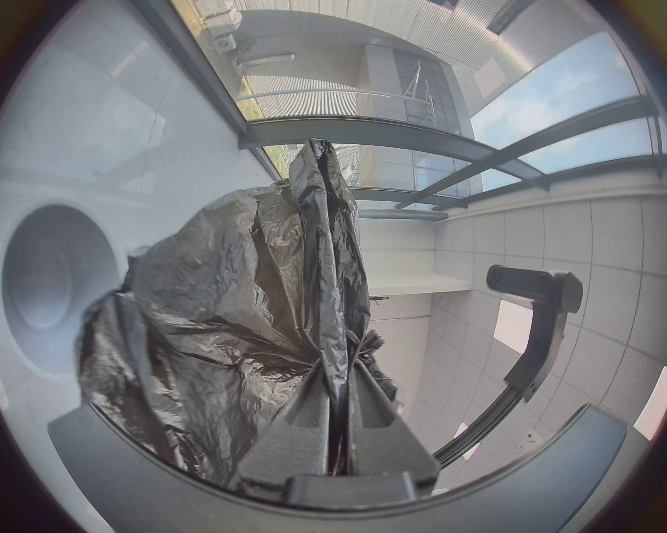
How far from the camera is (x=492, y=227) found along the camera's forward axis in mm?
2060

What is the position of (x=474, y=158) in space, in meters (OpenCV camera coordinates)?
(1.080, -0.829, 1.024)

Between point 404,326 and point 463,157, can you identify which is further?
point 404,326

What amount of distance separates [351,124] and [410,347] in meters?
4.335

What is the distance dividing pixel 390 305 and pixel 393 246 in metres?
1.268

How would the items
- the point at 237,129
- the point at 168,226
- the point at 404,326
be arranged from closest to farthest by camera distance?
the point at 168,226, the point at 237,129, the point at 404,326

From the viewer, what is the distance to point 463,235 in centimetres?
269.1

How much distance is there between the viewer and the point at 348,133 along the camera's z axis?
0.980 meters

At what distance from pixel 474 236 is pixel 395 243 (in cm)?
146.7

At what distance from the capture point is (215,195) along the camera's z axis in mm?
792

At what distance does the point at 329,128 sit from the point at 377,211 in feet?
7.919

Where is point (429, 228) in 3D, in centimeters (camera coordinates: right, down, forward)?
(204.3, -82.2, 348.7)

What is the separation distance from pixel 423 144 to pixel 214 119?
1.260 meters

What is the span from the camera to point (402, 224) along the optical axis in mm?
3465

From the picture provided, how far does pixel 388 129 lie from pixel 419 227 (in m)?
2.879

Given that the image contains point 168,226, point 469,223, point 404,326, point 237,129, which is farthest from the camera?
point 404,326

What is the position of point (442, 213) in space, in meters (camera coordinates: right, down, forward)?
(2.140, -1.048, 3.128)

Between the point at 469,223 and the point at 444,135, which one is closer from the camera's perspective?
the point at 444,135

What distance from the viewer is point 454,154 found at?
102.5 cm

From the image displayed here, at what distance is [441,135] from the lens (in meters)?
0.985

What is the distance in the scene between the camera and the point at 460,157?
103.0 centimetres

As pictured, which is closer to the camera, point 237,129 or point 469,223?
point 237,129

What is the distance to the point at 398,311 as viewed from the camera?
3.795 meters
